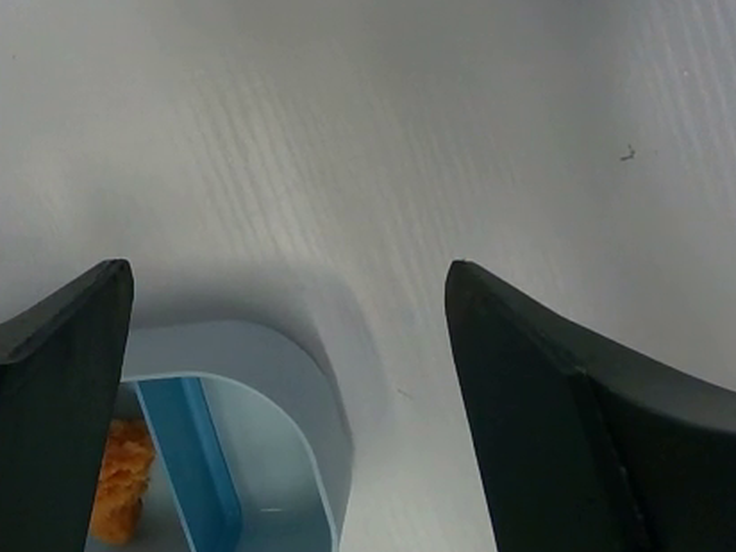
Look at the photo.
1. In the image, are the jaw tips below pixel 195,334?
no
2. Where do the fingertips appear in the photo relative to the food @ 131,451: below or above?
above
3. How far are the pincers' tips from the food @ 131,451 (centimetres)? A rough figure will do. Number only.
16
